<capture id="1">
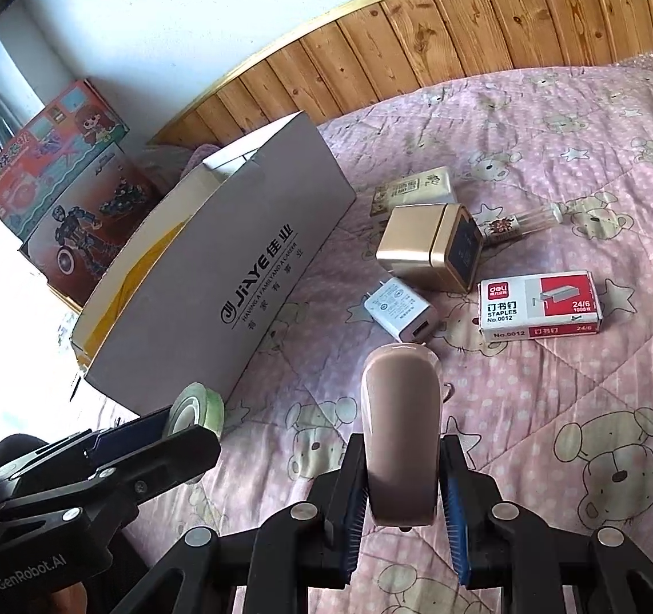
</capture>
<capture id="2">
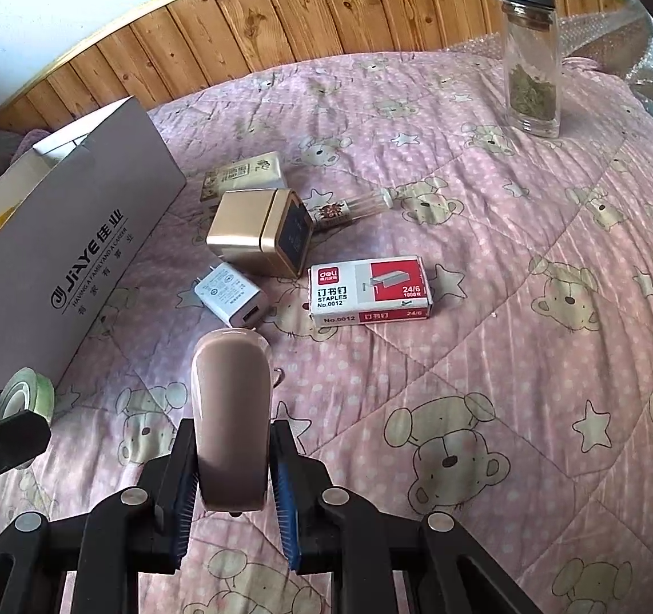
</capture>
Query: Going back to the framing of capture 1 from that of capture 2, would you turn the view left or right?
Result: left
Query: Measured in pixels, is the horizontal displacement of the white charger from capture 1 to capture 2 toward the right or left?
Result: left
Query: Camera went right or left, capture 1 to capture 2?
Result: right
